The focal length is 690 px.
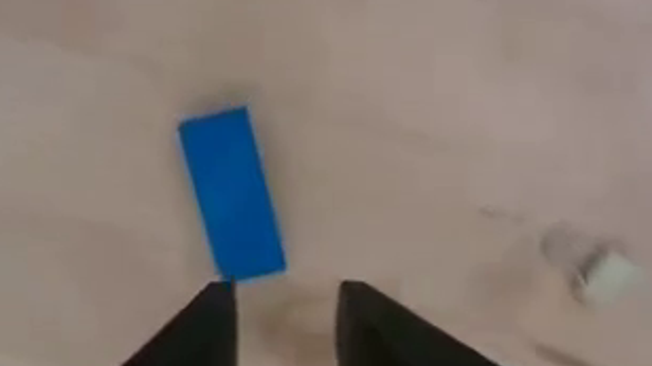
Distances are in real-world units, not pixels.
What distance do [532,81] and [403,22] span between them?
38mm

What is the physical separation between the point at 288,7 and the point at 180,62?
0.03m

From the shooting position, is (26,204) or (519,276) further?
(519,276)

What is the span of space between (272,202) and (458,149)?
53 millimetres

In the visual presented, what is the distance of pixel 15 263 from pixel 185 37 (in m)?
0.08

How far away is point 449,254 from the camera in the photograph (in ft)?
0.66

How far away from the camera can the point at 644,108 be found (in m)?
0.20

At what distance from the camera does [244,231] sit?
0.617 ft

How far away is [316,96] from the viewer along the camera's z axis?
18.8 centimetres

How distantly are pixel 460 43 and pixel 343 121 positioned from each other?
1.43 inches

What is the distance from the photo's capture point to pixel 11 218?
18.3 cm

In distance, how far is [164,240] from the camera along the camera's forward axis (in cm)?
19.0

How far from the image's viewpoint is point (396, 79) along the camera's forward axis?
190 millimetres

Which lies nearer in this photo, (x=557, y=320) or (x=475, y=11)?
(x=475, y=11)

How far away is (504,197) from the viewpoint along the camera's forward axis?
0.20m

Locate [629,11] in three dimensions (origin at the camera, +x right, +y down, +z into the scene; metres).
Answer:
(0.077, -0.045, 0.195)

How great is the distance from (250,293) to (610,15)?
12.1cm

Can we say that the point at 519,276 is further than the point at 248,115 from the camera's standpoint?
Yes

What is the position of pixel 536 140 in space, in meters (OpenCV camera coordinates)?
(0.055, -0.011, 0.198)

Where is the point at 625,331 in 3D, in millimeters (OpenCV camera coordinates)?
(84, 42, 213)

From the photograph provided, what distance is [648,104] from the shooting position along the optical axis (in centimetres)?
20.0
